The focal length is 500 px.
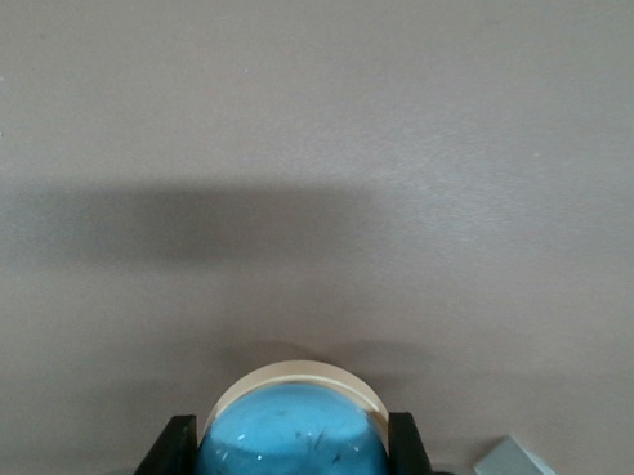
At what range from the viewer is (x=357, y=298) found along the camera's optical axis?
18.7cm

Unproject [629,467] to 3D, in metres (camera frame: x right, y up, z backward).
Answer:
(0.122, -0.090, -0.189)

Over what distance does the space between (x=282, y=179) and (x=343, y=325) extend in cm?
5.9

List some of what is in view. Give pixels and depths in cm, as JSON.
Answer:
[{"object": "blue bell", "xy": [293, 471], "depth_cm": 12.3}]

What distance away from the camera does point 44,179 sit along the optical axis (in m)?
0.185

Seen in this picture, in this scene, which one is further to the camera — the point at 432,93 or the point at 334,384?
the point at 432,93

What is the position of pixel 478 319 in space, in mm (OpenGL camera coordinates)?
(61, -31, -187)

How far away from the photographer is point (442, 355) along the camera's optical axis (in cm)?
18.7

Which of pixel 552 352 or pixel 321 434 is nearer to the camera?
pixel 321 434

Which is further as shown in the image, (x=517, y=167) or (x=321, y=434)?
(x=517, y=167)

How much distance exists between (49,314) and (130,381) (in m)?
0.040

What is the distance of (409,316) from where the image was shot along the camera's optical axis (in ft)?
0.613

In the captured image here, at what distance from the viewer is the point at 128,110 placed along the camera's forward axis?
7.24 inches

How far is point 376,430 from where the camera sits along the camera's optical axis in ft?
0.460

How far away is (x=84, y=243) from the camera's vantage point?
18.7 centimetres

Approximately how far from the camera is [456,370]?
188 mm

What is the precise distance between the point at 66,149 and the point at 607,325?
21.3 cm
